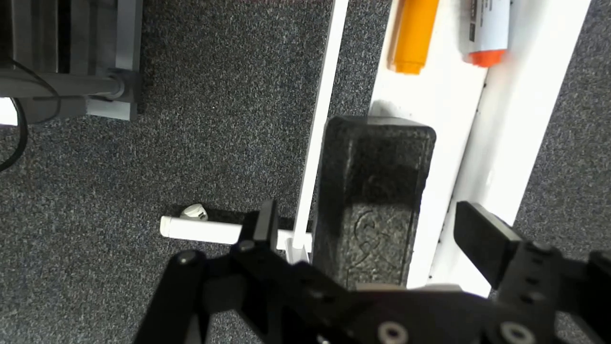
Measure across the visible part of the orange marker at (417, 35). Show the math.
Actual size ≈ 1.7 cm
Opposite edges: (399, 32), (431, 38)
Size in pixels = √((431 - 399)² + (38 - 32)²) = 33 px
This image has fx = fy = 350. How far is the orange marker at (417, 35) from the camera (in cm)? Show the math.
Distance from the camera = focal length · actual size / size in pixels = 350 · 1.7 / 33 = 18.0 cm
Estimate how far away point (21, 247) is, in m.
0.99
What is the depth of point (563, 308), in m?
0.12
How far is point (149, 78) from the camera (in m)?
0.85
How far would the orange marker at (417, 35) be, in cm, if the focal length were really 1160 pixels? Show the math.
Distance from the camera = focal length · actual size / size in pixels = 1160 · 1.7 / 33 = 59.8 cm
